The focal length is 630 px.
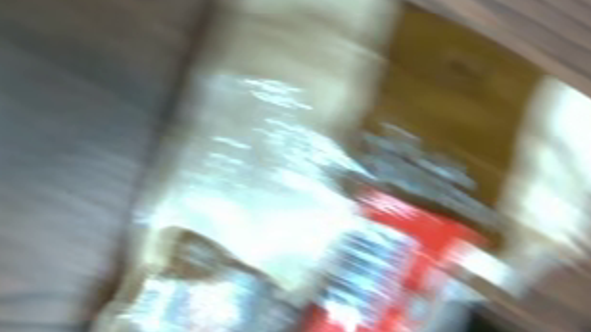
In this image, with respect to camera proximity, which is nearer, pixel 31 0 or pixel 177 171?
pixel 31 0

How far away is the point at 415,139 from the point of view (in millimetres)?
199

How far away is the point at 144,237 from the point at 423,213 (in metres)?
0.088

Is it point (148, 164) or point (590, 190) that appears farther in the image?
point (590, 190)

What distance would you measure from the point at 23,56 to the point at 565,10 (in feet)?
0.561

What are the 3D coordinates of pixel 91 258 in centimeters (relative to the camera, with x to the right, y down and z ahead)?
(-7.4, 3.3, 21.9)

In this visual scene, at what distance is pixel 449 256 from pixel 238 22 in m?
0.100

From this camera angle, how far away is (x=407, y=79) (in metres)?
0.197

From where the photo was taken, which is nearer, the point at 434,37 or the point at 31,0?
the point at 31,0

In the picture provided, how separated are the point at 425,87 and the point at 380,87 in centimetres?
1.6

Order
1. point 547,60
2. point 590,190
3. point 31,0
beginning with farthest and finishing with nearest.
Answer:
1. point 590,190
2. point 547,60
3. point 31,0

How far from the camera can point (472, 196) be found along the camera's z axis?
211 millimetres

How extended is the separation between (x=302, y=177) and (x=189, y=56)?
51 millimetres

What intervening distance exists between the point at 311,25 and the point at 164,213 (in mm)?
75

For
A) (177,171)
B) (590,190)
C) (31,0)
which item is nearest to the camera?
(31,0)

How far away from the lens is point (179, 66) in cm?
19.1

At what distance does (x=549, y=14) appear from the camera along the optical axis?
209 mm

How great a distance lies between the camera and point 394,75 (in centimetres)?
19.5

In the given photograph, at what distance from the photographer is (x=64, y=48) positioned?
0.593 ft

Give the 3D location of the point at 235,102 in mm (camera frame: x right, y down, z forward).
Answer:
(-18, -19, 183)

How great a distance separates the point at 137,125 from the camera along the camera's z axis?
19.8 cm

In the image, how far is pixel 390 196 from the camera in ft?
0.633

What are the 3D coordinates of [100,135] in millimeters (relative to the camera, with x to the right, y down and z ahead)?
(-64, -10, 197)
